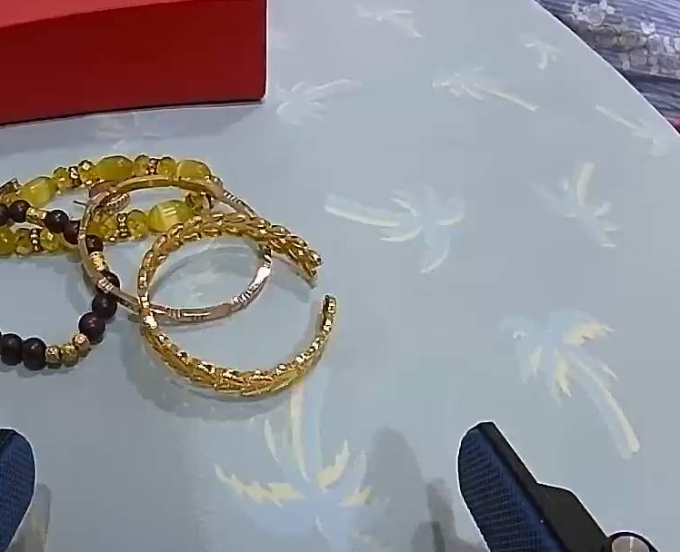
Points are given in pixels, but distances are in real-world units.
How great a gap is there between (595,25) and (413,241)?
0.488 meters

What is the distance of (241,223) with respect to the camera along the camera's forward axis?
177 millimetres

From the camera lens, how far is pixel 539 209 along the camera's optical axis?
0.687 ft

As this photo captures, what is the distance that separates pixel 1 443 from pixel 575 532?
0.348 ft

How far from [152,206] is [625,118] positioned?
250mm

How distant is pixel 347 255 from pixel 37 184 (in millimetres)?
116

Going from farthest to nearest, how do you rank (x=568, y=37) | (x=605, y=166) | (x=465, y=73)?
(x=568, y=37) > (x=465, y=73) > (x=605, y=166)

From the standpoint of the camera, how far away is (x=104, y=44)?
0.667 ft

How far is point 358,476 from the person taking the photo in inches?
5.18

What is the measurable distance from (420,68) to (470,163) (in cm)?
8.4

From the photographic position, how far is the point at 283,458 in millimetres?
133

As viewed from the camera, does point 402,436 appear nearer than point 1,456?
No

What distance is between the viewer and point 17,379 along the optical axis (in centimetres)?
13.7

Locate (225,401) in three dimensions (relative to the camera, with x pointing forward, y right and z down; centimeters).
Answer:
(14.2, -2.9, 3.3)

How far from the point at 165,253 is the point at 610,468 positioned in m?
0.145

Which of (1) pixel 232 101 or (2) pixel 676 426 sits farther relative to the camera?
(1) pixel 232 101

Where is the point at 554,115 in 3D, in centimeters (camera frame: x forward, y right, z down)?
(26.4, 11.0, -8.0)

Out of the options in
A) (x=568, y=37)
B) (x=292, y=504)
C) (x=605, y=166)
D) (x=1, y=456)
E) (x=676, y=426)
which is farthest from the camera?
(x=568, y=37)

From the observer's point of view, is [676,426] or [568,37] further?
[568,37]

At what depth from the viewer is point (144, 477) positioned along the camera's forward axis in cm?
12.5

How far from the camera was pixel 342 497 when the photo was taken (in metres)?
0.127

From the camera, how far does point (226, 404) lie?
142 mm

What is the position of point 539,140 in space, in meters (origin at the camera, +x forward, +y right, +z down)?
(0.245, 0.094, -0.062)
